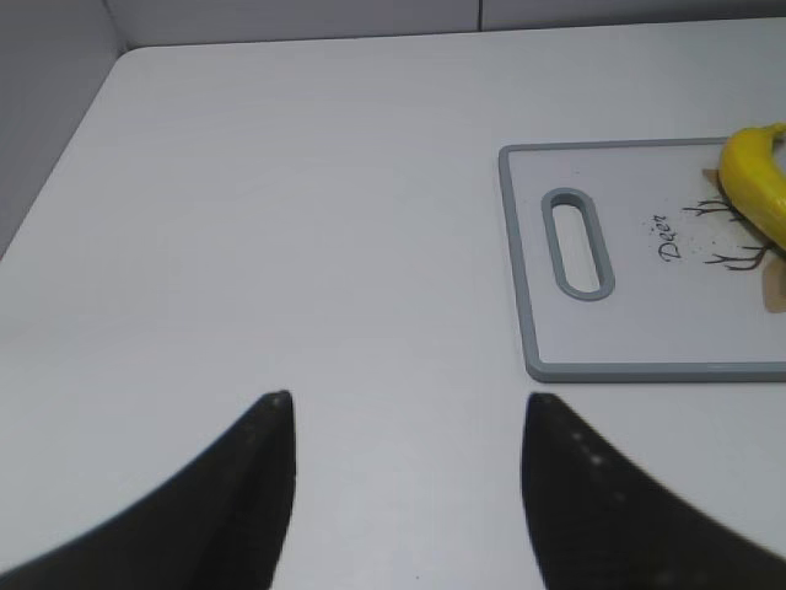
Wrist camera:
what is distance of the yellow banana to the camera 0.430 m.
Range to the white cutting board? 0.404 m.
